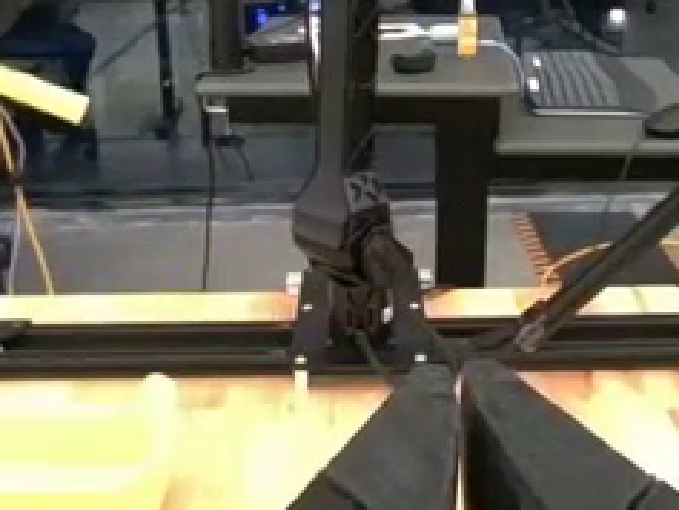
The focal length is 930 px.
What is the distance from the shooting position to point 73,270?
3010 mm

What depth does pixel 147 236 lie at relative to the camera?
326.1 cm

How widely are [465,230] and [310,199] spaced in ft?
1.937

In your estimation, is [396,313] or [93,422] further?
[396,313]

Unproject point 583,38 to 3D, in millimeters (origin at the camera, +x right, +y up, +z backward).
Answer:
(936, 830, -3508)

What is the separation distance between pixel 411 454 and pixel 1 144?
2357 mm

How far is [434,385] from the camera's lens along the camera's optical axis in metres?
0.096

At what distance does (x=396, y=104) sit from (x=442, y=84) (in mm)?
76

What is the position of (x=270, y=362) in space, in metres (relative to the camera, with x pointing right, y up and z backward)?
(-0.061, -0.096, -0.839)

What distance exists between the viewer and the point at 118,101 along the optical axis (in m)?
3.498

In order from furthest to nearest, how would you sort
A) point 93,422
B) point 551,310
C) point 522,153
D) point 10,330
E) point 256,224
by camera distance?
1. point 256,224
2. point 522,153
3. point 10,330
4. point 551,310
5. point 93,422

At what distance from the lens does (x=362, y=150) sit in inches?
30.75

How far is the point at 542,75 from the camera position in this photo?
157.7 centimetres

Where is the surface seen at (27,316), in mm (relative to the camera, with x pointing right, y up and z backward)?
(-312, -61, -942)

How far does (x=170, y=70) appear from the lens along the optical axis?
346.4cm

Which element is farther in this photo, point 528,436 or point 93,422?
point 93,422

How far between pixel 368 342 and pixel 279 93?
560mm

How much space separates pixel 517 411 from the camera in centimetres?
8.9

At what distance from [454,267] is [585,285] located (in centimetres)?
55.9

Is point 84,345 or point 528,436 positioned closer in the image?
point 528,436

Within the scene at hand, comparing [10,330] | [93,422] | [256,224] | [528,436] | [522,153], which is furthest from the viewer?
[256,224]

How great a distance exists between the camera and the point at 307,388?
2.684 feet

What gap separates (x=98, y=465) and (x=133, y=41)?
2929 millimetres
